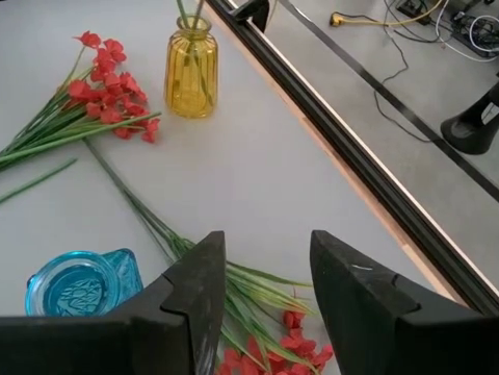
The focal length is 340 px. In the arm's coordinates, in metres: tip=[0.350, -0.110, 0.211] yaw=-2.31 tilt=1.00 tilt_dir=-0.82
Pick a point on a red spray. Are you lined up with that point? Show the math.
Red spray: pixel (263, 354)
Where the gripper would land, going straight down: (218, 365)
Offset right in the picture ≈ 0.033 m
Offset up in the picture ≈ 0.005 m
Picture right, in the arm's axes = (cos(yaw), sin(yaw)) = (cos(-2.31), sin(-2.31)) = (-0.674, -0.739)
Picture up, in the arm's axes = (-sin(yaw), cos(yaw)) = (0.739, -0.674)
Move = offset right × picture right + offset up × picture up = 0.033 × (-0.674, -0.739) + 0.005 × (0.739, -0.674) = (-0.019, -0.028) m
Goal = tip + move = (0.350, -0.110) + (-0.019, -0.028) = (0.331, -0.138) m
Distance to move = √((-0.019)² + (-0.028)²) = 0.034 m
Lined up (within 0.02 m)? 0.034 ≥ 0.02, so no
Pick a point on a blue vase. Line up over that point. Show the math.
Blue vase: pixel (81, 286)
Where the gripper would land, going straight down: (218, 365)
Offset right in the picture ≈ -0.084 m
Offset up in the picture ≈ 0.016 m
Picture right, in the arm's axes = (cos(yaw), sin(yaw)) = (cos(-2.31), sin(-2.31)) = (-0.674, -0.739)
Picture up, in the arm's axes = (-sin(yaw), cos(yaw)) = (0.739, -0.674)
Move = offset right × picture right + offset up × picture up = -0.084 × (-0.674, -0.739) + 0.016 × (0.739, -0.674) = (0.068, 0.051) m
Goal = tip + move = (0.350, -0.110) + (0.068, 0.051) = (0.418, -0.059) m
Distance to move = √(0.068² + 0.051²) = 0.085 m
Lined up before the move (within 0.02 m)? 0.085 ≥ 0.02, so no
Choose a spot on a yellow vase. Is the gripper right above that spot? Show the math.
Yellow vase: pixel (191, 69)
Where the gripper would land, going straight down: (218, 365)
Offset right in the picture ≈ -0.046 m
Offset up in the picture ≈ 0.284 m
Picture right, in the arm's axes = (cos(yaw), sin(yaw)) = (cos(-2.31), sin(-2.31)) = (-0.674, -0.739)
Picture up, in the arm's axes = (-sin(yaw), cos(yaw)) = (0.739, -0.674)
Move = offset right × picture right + offset up × picture up = -0.046 × (-0.674, -0.739) + 0.284 × (0.739, -0.674) = (0.241, -0.157) m
Goal = tip + move = (0.350, -0.110) + (0.241, -0.157) = (0.591, -0.267) m
Distance to move = √(0.241² + (-0.157)²) = 0.288 m
Lined up (within 0.02 m)? 0.288 ≥ 0.02, so no
